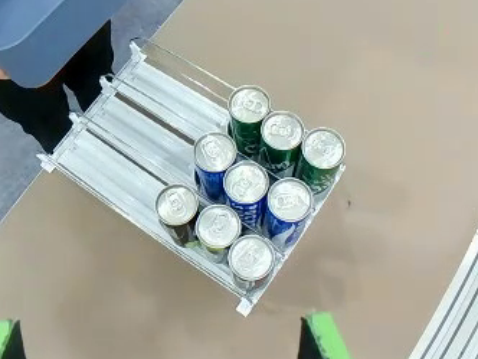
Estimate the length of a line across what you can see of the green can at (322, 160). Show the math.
True size ≈ 4.7 cm
Edge pixels: (303, 151), (339, 169)
Apparent size = √((339 - 303)² + (169 - 151)²) = 40 px
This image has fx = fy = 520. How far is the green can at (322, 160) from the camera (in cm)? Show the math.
Distance from the camera = focal length · true size / apparent size = 520 · 4.7 / 40 = 61.1 cm
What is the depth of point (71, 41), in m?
0.59
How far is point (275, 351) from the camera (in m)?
0.64
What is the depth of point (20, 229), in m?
0.76
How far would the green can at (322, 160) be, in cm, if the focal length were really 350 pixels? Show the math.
Distance from the camera = focal length · true size / apparent size = 350 · 4.7 / 40 = 41.1 cm
